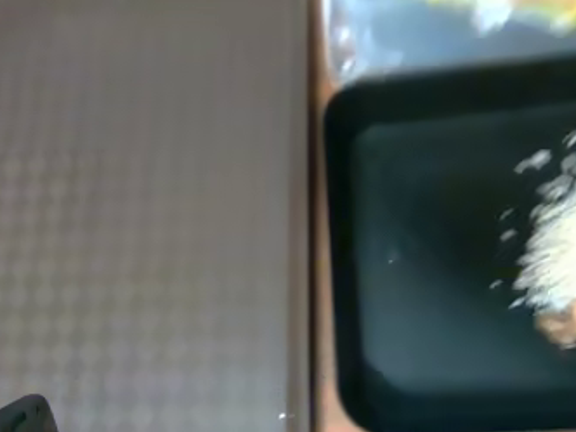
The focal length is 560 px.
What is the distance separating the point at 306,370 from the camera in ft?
0.985

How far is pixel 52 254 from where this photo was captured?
359mm

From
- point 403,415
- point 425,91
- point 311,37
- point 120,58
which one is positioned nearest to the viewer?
point 403,415

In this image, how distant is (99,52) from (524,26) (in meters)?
0.278

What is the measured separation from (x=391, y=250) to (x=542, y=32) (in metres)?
0.151

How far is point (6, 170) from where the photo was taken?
0.386 metres

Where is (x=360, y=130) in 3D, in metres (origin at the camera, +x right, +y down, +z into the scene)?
(0.043, -0.050, 0.333)

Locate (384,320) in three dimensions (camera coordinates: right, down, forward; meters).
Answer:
(0.052, 0.056, 0.299)

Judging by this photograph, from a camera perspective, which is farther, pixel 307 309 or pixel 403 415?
pixel 307 309

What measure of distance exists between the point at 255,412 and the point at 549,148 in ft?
0.715

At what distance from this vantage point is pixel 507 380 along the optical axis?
0.276 metres

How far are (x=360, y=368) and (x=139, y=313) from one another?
0.438 feet

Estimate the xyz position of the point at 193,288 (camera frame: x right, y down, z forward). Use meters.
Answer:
(-0.054, 0.043, 0.331)

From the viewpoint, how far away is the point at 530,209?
300 millimetres

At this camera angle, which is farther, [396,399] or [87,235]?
[87,235]

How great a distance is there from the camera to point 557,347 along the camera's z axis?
275 millimetres

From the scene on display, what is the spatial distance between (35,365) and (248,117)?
0.196 metres

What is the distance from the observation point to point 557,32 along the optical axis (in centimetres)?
30.9

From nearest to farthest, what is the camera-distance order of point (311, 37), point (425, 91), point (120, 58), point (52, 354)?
point (425, 91)
point (52, 354)
point (311, 37)
point (120, 58)

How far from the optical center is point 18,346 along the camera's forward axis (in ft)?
1.128

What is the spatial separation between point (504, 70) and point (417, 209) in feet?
0.284

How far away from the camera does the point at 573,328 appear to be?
27.5cm

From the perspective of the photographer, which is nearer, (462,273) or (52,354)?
(462,273)
